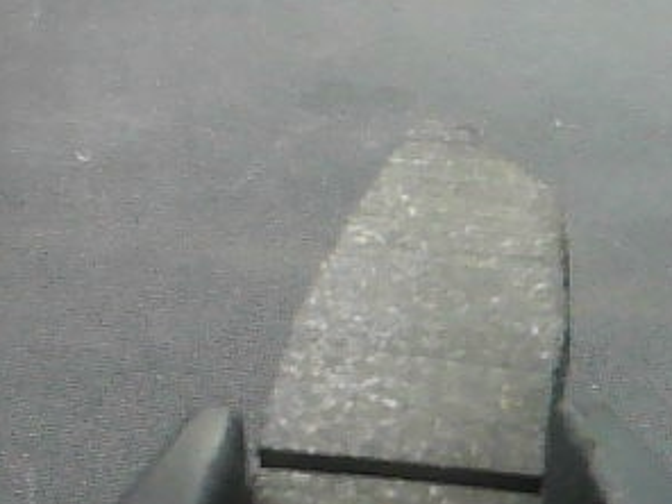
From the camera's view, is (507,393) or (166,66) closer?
(507,393)

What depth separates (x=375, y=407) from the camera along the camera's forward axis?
0.123 meters

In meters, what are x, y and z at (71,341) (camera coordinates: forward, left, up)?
(0.486, 0.112, -0.038)

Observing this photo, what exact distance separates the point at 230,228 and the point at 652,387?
8.51 inches

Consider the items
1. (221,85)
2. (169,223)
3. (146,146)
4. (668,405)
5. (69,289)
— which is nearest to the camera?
(668,405)

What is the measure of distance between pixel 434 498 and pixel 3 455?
35.0cm

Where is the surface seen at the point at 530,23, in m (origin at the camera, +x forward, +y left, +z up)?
(0.782, -0.137, 0.162)

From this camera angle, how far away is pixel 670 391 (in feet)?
1.601

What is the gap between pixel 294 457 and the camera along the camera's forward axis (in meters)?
0.119

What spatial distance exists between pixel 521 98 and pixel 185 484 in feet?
2.013

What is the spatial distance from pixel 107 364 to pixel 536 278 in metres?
0.366

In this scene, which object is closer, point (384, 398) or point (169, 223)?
point (384, 398)

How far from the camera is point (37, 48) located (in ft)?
2.268

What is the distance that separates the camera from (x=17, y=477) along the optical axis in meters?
0.427

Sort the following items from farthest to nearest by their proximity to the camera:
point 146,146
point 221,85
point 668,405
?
point 221,85, point 146,146, point 668,405

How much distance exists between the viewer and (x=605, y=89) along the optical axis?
0.710m

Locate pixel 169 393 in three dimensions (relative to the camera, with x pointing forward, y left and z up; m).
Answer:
(0.467, 0.068, -0.058)

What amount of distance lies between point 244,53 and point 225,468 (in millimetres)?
620

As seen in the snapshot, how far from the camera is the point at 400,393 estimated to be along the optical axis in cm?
12.4

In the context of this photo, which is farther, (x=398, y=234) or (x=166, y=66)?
(x=166, y=66)

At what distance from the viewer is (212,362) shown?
1.582 feet

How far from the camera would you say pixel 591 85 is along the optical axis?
2.345ft

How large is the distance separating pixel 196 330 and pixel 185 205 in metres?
0.095
